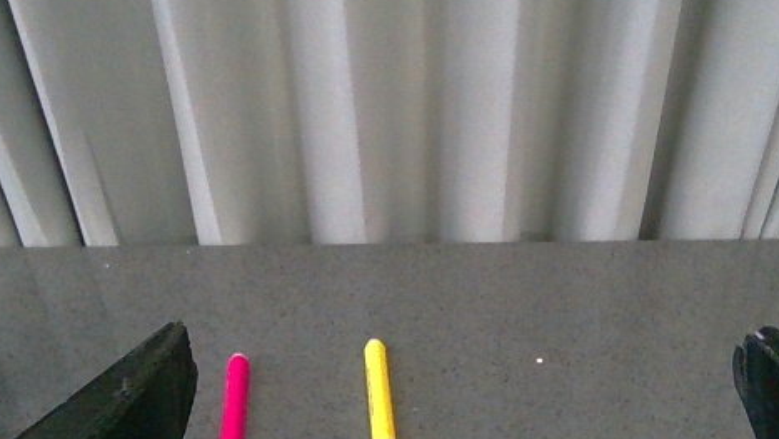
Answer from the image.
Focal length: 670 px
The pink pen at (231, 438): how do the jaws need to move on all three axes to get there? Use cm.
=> Left 12.1 cm, down 28.6 cm, forward 22.1 cm
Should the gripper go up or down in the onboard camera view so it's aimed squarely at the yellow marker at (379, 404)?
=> Down
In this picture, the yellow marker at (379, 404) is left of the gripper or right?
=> Left
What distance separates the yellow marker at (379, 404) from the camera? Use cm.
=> Around 45.9 cm
